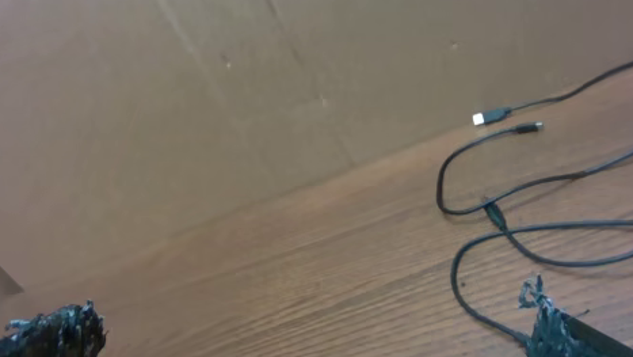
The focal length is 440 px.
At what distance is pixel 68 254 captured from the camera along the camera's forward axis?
2.934 feet

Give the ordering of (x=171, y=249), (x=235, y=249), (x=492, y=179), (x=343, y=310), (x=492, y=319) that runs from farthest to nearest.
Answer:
(x=171, y=249) > (x=235, y=249) > (x=492, y=179) > (x=343, y=310) > (x=492, y=319)

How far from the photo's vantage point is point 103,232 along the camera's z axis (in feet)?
2.771

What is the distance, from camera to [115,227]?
83.3cm

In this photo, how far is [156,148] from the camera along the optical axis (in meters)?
0.724

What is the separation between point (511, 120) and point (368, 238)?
0.247m

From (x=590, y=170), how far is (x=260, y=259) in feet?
1.291

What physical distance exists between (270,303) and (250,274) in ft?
0.262

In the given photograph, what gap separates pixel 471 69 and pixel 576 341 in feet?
1.801

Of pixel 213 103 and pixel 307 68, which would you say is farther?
pixel 213 103

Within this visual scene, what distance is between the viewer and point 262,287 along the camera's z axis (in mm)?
534

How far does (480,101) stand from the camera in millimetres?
596

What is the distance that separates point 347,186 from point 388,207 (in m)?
0.105

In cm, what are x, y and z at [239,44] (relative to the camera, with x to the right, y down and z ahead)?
(-10.8, -18.8, 61.1)

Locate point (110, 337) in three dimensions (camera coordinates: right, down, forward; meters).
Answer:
(-0.286, 0.220, 0.615)

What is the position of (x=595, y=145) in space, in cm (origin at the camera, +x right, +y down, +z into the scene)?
(28.5, -3.3, 44.3)

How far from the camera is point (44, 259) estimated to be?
0.918 metres

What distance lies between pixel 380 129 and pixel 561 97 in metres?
0.239

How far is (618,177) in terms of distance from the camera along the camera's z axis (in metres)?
0.394

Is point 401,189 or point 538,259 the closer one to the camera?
point 538,259

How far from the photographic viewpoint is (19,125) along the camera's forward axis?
0.748 m

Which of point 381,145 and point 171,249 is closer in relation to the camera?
point 381,145

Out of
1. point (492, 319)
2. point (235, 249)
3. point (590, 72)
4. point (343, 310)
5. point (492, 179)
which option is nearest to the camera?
point (492, 319)
